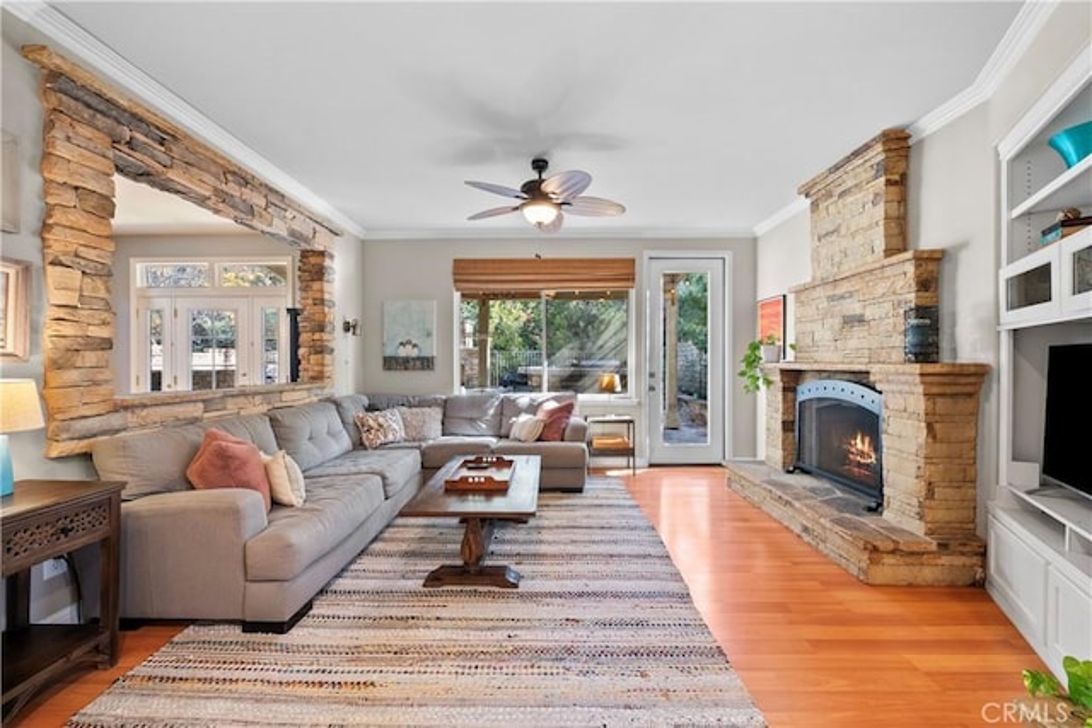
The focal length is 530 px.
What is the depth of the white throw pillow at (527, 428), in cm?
503.5
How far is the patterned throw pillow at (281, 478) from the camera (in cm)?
288.3
